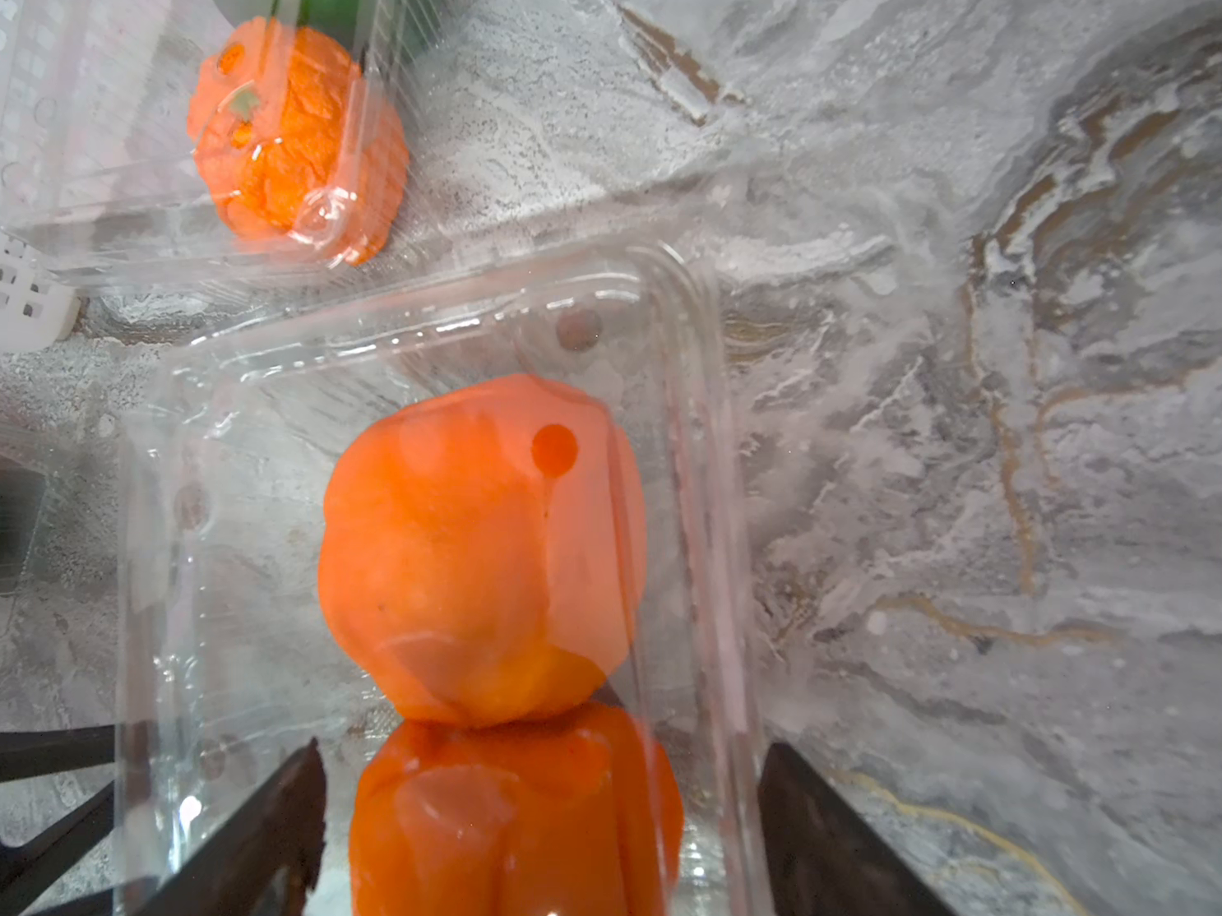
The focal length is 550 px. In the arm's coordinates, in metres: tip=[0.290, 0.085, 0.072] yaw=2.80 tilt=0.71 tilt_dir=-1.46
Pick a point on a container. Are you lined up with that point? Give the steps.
Container: pixel (240, 680)
Spot straight below the gripper: (557, 757)
Offset right in the picture: about -0.141 m
Offset up in the picture: about -0.008 m (measured parallel to the ground, though from here the point appears above the landing spot)
Picture right, in the arm's axes = (cos(yaw), sin(yaw)) = (cos(2.80), sin(2.80)) = (-0.942, 0.335)
Picture up, in the arm's axes = (-sin(yaw), cos(yaw)) = (-0.335, -0.942)
Move = offset right * picture right + offset up * picture up = -0.141 * (-0.942, 0.335) + (-0.008) * (-0.335, -0.942) = (0.136, -0.040) m
Goal = tip + move = (0.290, 0.085) + (0.136, -0.040) = (0.426, 0.045) m
Distance to move = sqrt(0.136^2 + (-0.040)^2) = 0.142 m
Lined up (within 0.02 m)? 0.142 >= 0.02, so no
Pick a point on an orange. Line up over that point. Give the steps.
Orange: pixel (481, 552)
Spot straight below the gripper: (557, 757)
Offset right in the picture: about -0.015 m
Offset up in the picture: about 0.036 m
Picture right, in the arm's axes = (cos(yaw), sin(yaw)) = (cos(2.80), sin(2.80)) = (-0.942, 0.335)
Picture up, in the arm's axes = (-sin(yaw), cos(yaw)) = (-0.335, -0.942)
Move = offset right * picture right + offset up * picture up = -0.015 * (-0.942, 0.335) + 0.036 * (-0.335, -0.942) = (0.002, -0.039) m
Goal = tip + move = (0.290, 0.085) + (0.002, -0.039) = (0.292, 0.046) m
Distance to move = sqrt(0.002^2 + (-0.039)^2) = 0.039 m
Lined up already (within 0.02 m)? 0.039 >= 0.02, so no
